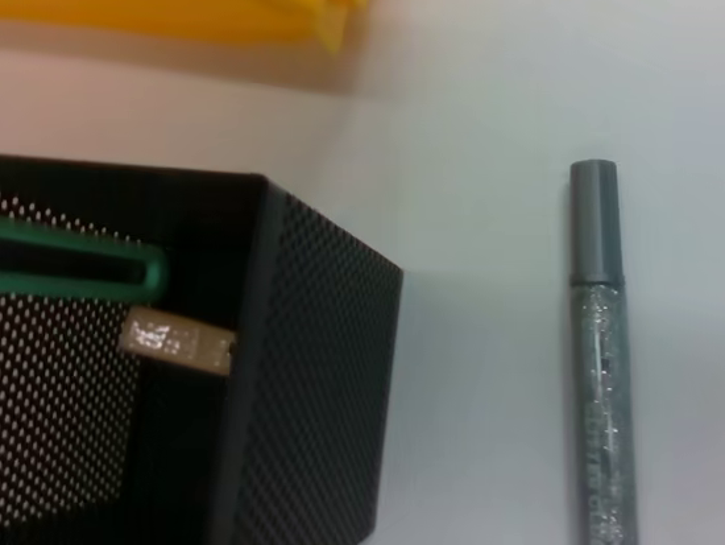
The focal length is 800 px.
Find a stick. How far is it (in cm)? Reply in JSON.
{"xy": [601, 349], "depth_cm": 20.0}
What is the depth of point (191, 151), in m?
0.24
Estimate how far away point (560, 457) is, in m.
0.20
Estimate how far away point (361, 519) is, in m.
0.20
